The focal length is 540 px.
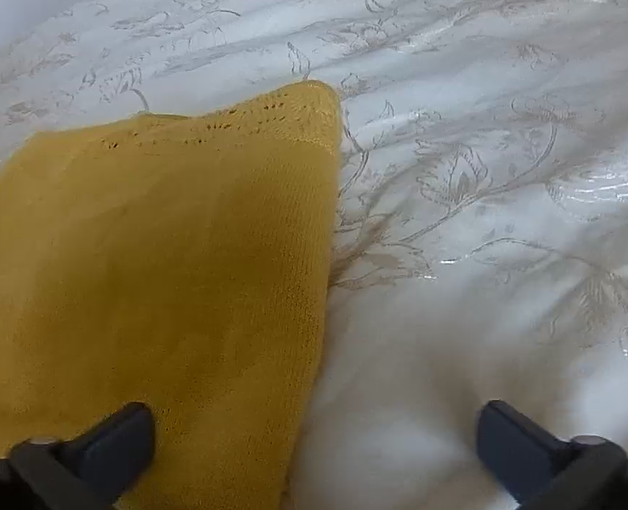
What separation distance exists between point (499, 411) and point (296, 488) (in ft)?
0.199

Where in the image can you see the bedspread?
[600, 173]

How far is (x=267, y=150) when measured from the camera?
0.238 m

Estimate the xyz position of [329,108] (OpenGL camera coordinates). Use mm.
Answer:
(8, 77, -276)

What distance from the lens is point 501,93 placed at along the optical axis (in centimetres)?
31.9

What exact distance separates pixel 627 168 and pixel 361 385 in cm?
17.8

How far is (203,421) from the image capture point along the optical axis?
0.497 ft

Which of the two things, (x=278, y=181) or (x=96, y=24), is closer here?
(x=278, y=181)

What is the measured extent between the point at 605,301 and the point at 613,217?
2.20 inches

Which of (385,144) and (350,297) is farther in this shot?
(385,144)

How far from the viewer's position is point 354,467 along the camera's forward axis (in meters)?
0.142

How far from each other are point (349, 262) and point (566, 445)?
133 millimetres

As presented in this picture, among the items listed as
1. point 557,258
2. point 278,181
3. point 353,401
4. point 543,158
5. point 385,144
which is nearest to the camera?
point 353,401

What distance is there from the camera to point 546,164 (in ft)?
0.813

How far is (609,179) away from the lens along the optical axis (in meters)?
0.229

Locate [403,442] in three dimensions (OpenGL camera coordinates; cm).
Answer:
(2.6, -5.4, -14.6)

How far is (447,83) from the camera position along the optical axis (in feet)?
1.101

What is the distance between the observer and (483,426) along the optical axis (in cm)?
12.6
